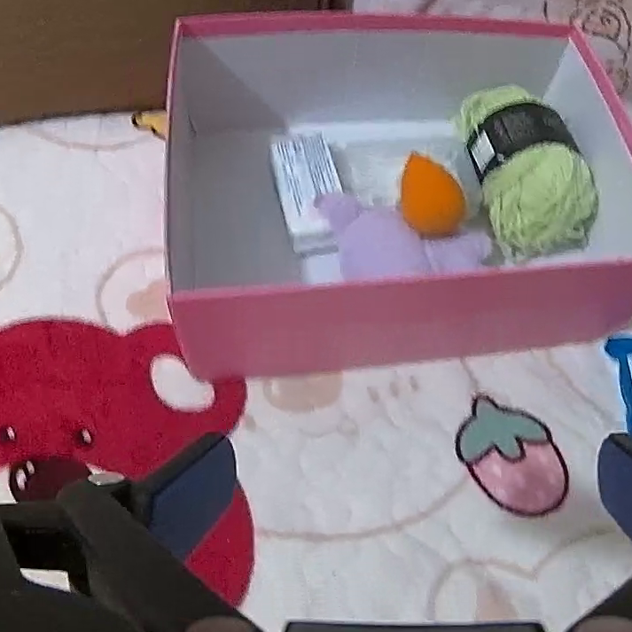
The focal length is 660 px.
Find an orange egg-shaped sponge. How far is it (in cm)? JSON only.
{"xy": [430, 195], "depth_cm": 41.0}
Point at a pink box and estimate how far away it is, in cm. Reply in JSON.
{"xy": [248, 79], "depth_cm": 44.5}
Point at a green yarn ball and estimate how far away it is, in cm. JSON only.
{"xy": [538, 198], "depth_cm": 43.1}
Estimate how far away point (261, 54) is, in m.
0.43
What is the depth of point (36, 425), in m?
0.35
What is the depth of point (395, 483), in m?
0.38
